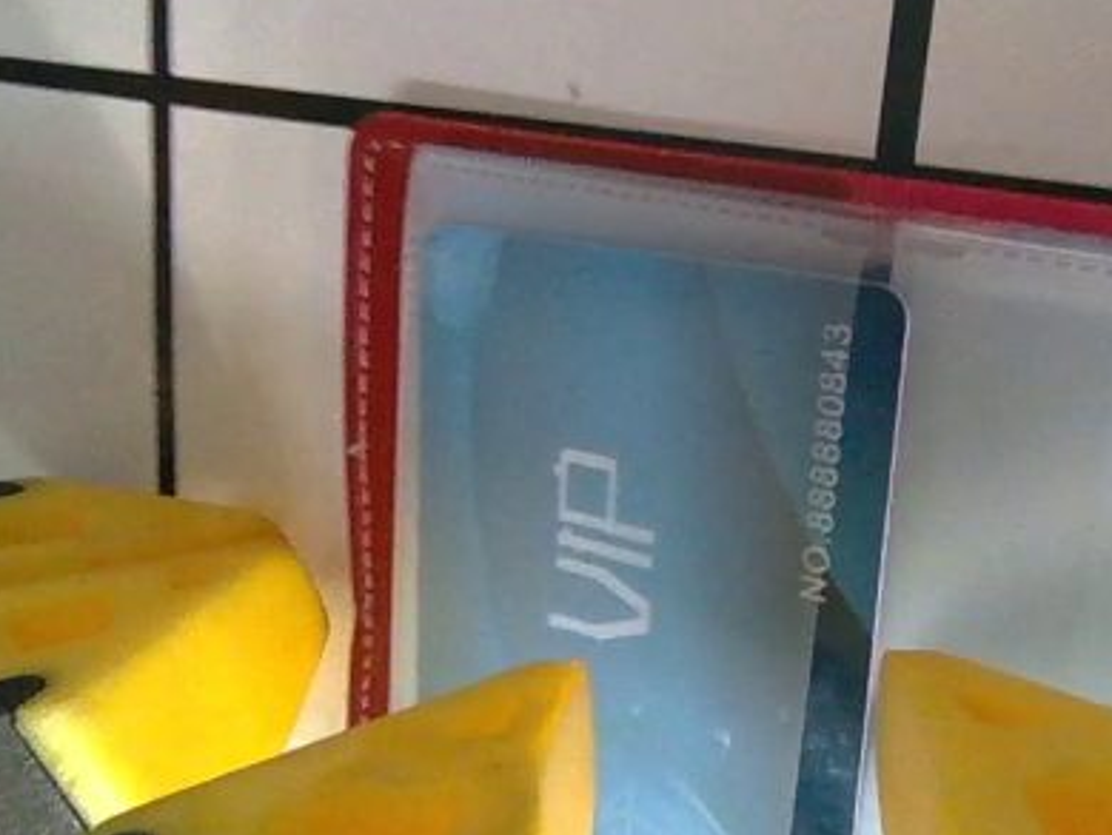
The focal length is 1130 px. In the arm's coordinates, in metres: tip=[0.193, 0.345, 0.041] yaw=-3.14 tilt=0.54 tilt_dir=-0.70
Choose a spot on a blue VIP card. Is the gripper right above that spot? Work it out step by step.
Blue VIP card: pixel (660, 434)
Where the gripper would land: (811, 631)
Offset right in the image ~ -0.016 m
Offset up in the image ~ 0.018 m
Image right, in the arm's axes = (cos(yaw), sin(yaw)) = (cos(-3.14), sin(-3.14)) = (-1.000, -0.002)
Image up, in the arm's axes = (-sin(yaw), cos(yaw)) = (0.002, -1.000)
Move = offset right * image right + offset up * image up = -0.016 * (-1.000, -0.002) + 0.018 * (0.002, -1.000) = (0.016, -0.018) m
New position = tip + move = (0.193, 0.345) + (0.016, -0.018) = (0.209, 0.327) m
Length of the move = sqrt(0.016**2 + (-0.018)**2) = 0.024 m
Lined up (within 0.02 m)? 0.024 >= 0.02, so no
